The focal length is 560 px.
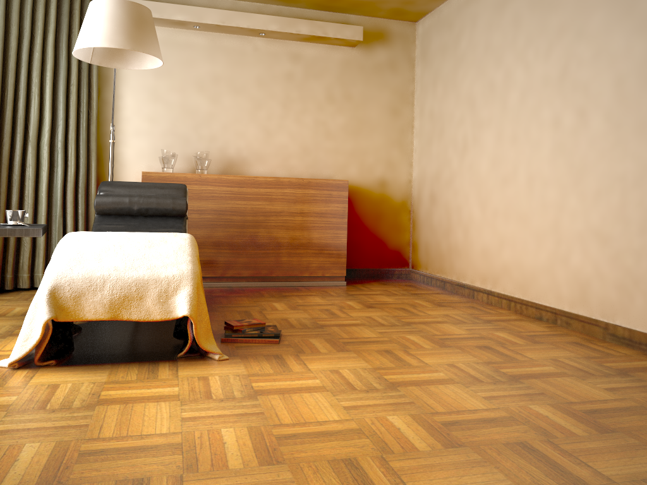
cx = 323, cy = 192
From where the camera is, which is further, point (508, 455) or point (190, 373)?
point (190, 373)

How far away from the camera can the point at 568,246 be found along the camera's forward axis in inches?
128

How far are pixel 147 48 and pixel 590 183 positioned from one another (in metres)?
2.49

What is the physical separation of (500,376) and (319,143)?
10.5 feet

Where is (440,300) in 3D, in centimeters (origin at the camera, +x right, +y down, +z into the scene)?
(86, 80, 411)

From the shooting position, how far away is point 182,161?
4806 mm

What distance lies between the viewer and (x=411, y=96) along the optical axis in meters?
5.38

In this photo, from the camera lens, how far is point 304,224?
4.63 m

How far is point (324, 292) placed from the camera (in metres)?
4.35

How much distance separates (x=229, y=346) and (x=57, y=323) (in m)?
0.75

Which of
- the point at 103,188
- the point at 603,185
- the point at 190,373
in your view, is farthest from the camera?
the point at 103,188

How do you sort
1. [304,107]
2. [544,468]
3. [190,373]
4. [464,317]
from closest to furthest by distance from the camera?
[544,468] → [190,373] → [464,317] → [304,107]

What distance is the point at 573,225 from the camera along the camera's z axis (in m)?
3.22

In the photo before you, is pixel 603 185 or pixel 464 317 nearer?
pixel 603 185

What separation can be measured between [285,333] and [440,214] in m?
2.32

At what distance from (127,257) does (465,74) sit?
3.10 meters

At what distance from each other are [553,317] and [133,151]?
3.46 meters

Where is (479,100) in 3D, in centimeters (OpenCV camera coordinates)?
(119, -70, 425)

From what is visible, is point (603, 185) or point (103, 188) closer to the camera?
point (603, 185)

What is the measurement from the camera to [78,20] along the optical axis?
4.28 m

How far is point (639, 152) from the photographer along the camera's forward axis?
278 cm

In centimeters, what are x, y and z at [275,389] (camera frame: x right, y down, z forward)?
(-17, 71, 201)

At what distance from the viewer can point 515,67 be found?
150 inches
